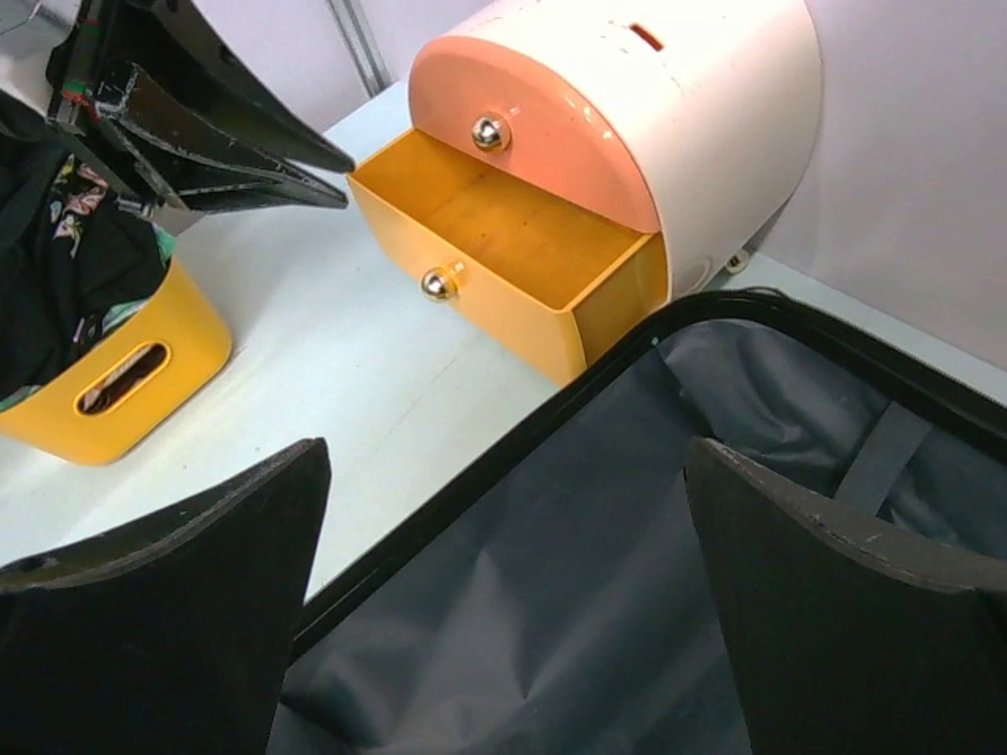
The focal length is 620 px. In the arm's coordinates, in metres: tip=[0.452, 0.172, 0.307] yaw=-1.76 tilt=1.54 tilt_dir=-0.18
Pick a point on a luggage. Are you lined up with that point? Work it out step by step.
Luggage: pixel (532, 614)
Where the gripper would land if lowered straight down: (601, 680)
Gap right in the image ~ -0.039 m
Gap up in the image ~ 0.037 m
Image right, in the arm's axes = (cos(yaw), sin(yaw)) = (cos(-1.76), sin(-1.76)) = (-0.188, -0.982)
Image up, in the arm's axes = (-sin(yaw), cos(yaw)) = (0.982, -0.188)
Move = gap right * image right + gap up * image up = -0.039 * (-0.188, -0.982) + 0.037 * (0.982, -0.188) = (0.044, 0.031) m
Target = tip + move = (0.452, 0.172) + (0.044, 0.031) = (0.496, 0.203) m
Length of the move = sqrt(0.044**2 + 0.031**2) = 0.054 m
Lined up (within 0.02 m)? 0.054 >= 0.02, so no
